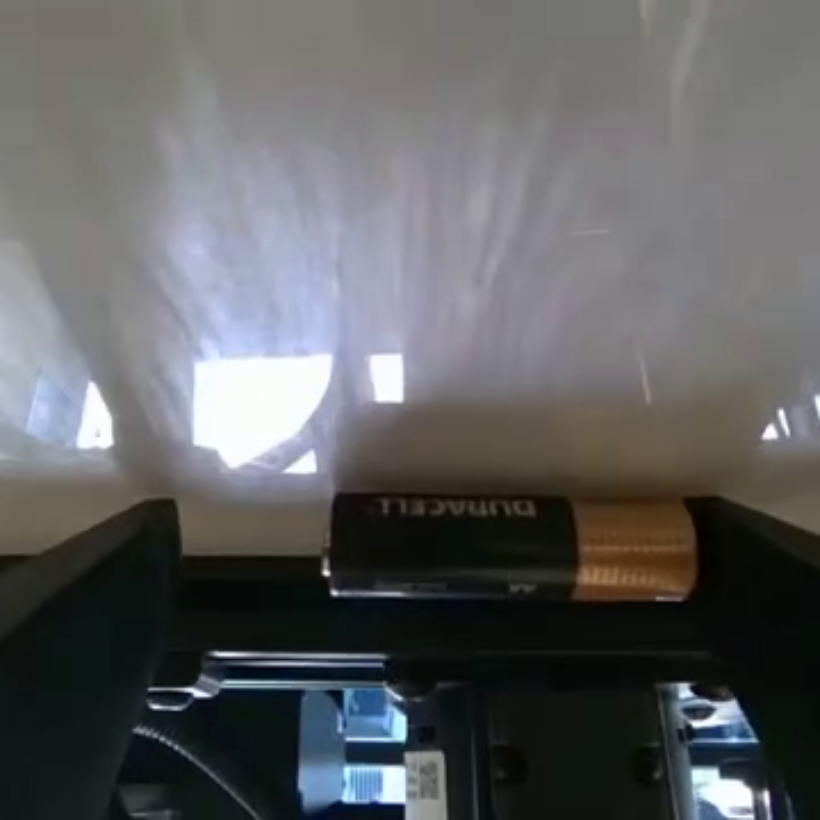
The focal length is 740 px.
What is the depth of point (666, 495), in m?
0.108
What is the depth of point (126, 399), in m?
0.089
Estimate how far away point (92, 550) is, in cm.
8.3
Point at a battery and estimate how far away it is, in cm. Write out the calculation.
Pixel: (422, 545)
Endpoints: (326, 544), (695, 550)
Apparent size = sqrt((695 - 326)**2 + (550 - 544)**2) = 369 px
Physical size ~ 5.0 cm
Distance = focal length * physical size / apparent size = 740 * 5.0 / 369 = 10.0 cm
